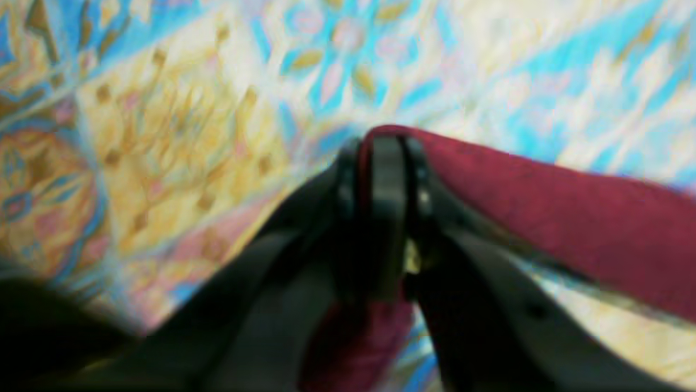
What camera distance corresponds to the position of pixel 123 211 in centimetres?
19.1

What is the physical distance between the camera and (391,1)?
16.8 cm

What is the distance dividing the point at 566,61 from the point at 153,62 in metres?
0.191

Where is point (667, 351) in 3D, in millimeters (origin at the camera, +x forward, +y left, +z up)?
(135, -120, -59)

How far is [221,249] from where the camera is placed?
17.7 centimetres

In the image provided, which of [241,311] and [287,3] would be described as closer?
[241,311]

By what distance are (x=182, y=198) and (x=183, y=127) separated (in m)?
0.034

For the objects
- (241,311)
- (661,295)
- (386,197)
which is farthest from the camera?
(661,295)

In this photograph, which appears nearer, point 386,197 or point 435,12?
point 386,197

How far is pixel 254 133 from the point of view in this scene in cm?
17.9

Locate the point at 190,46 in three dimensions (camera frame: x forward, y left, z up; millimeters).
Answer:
(192, 76, 73)

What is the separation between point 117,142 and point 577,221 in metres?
0.209

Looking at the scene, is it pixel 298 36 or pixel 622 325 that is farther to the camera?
pixel 298 36

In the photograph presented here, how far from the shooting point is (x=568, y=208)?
5.35 inches

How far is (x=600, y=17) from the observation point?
0.146 m

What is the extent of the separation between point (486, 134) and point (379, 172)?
80 mm

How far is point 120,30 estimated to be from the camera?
20.3 centimetres

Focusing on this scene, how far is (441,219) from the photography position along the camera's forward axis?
8.5 centimetres

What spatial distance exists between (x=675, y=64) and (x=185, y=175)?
21.3cm

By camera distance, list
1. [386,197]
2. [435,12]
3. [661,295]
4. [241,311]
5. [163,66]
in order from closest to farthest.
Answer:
[241,311]
[386,197]
[661,295]
[435,12]
[163,66]

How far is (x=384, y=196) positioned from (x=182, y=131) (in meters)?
0.134

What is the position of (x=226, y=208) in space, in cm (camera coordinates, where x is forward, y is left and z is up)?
(17.9, 5.4, -0.5)

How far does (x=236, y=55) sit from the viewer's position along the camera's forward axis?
7.28 inches
